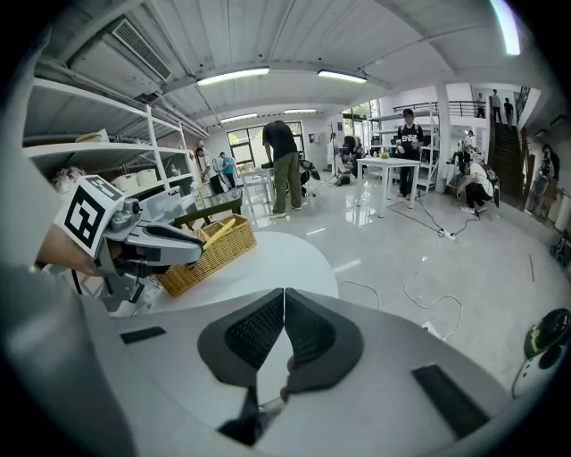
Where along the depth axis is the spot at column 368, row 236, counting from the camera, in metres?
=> 1.41 metres
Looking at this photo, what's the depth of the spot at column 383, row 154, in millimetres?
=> 1616 millimetres
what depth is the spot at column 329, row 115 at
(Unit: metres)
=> 4.79 metres
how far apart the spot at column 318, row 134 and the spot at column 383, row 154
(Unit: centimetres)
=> 454 centimetres
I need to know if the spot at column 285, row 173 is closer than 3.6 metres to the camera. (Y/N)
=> Y
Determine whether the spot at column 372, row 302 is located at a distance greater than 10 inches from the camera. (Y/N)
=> Y
